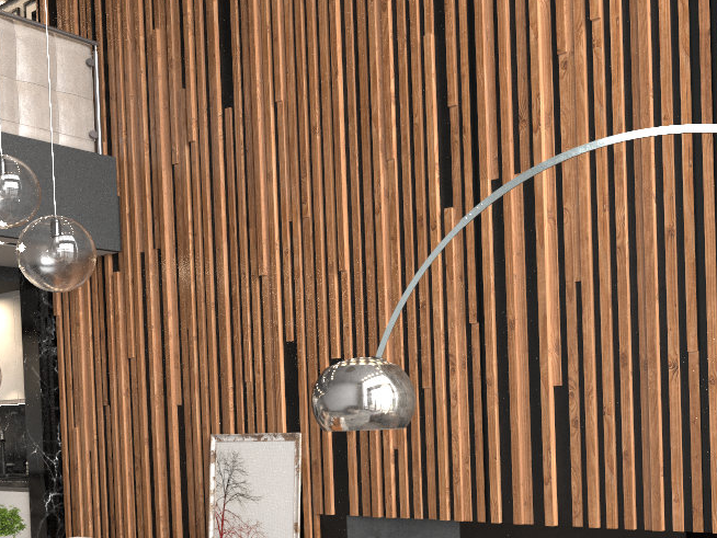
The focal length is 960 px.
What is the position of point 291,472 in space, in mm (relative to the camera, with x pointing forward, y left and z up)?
(5197, 375, -1112)

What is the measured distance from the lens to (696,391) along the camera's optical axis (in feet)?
12.6

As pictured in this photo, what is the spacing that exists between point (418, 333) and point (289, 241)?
103cm

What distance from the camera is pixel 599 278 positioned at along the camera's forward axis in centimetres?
419

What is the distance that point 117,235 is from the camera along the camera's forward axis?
6.39 metres

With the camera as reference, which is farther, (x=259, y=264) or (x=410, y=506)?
(x=259, y=264)

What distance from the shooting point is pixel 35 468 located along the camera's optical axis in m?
6.64

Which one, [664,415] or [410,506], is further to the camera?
[410,506]

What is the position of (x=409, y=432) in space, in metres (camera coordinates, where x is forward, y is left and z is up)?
(4.78, -0.25, -0.82)

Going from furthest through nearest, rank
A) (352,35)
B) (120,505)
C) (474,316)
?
(120,505), (352,35), (474,316)

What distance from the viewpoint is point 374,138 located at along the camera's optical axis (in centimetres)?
506

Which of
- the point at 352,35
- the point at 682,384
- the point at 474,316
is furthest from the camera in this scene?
the point at 352,35

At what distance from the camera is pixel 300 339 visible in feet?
17.4

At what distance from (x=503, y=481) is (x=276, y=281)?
5.87 feet

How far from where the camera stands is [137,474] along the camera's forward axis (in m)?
6.13

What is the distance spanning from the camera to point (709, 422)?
378 cm

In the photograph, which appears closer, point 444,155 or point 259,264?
point 444,155

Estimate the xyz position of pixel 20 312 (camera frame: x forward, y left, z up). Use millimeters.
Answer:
(7247, 2484, -335)

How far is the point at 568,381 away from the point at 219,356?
231 cm

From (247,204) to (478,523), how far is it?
2.24 meters

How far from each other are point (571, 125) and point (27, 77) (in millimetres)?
3469

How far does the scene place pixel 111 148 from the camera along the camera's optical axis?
655 cm

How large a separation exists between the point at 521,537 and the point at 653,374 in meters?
1.33
